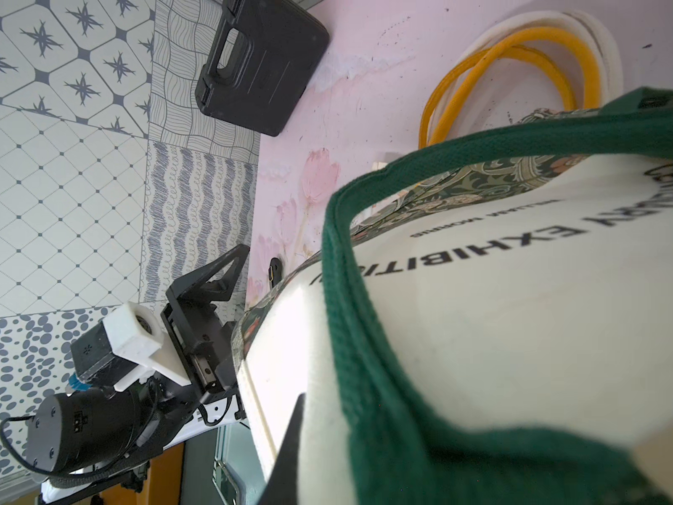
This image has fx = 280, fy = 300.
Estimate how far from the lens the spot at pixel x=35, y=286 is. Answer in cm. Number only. 50.5
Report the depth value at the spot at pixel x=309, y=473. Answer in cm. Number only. 6.4
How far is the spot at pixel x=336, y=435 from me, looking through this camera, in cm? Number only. 6.8
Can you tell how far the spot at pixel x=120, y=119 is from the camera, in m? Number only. 0.547
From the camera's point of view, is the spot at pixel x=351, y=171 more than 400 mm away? Yes.
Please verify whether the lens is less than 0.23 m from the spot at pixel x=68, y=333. No.
